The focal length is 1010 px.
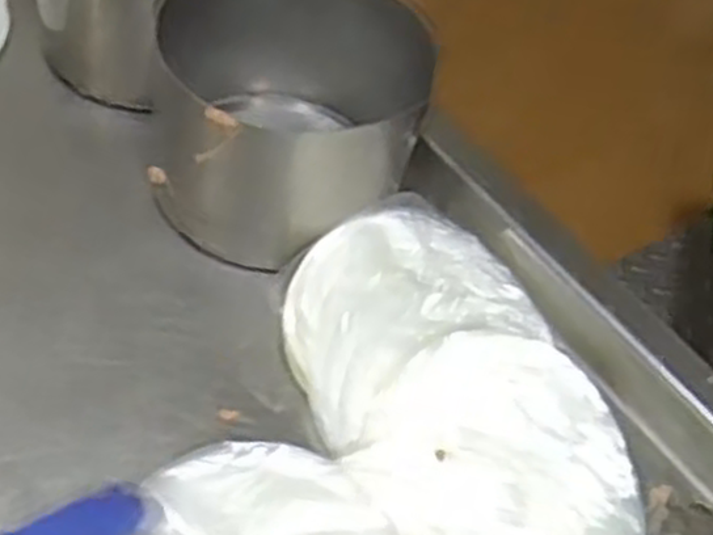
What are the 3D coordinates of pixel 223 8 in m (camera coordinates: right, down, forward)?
(-0.075, -0.144, 0.560)

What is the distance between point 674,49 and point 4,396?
6.350ft

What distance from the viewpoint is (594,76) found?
2.26m

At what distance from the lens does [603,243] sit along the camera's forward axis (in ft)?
7.44

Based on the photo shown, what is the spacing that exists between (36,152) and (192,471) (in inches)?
9.36

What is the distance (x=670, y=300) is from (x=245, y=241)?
794 millimetres

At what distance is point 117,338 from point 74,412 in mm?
49

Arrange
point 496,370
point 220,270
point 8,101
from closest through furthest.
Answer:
point 496,370
point 220,270
point 8,101

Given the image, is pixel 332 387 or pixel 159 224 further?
pixel 159 224

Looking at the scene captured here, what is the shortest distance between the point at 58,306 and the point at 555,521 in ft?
0.90

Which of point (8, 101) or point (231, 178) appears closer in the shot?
point (231, 178)

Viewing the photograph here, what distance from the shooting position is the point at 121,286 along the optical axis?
1.782 feet

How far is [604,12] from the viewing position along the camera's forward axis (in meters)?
2.23

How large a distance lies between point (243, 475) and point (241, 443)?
0.66 inches

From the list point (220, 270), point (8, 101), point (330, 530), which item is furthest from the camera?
point (8, 101)

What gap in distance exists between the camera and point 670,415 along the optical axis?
0.54m

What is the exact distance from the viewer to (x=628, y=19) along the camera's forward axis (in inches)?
86.74

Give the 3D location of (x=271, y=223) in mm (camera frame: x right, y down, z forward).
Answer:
(-48, -24, 552)

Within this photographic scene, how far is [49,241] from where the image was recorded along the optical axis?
559 millimetres

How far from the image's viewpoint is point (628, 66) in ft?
7.29

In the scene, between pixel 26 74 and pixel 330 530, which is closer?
pixel 330 530

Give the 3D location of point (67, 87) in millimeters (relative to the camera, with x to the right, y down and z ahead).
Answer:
(-185, -115, 631)

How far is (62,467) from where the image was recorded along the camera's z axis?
467mm
